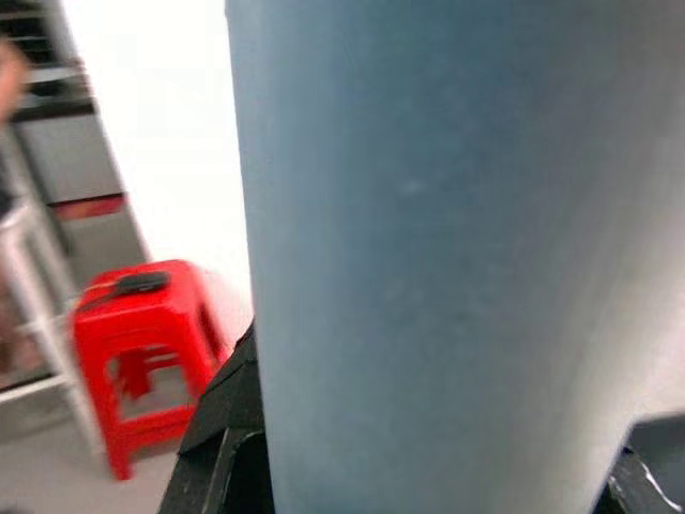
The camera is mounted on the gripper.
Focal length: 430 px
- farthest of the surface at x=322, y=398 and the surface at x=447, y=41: The surface at x=322, y=398.
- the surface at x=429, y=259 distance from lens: 0.041 meters.
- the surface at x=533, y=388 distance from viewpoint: 0.047 meters.
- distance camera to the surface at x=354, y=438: 0.053 meters.
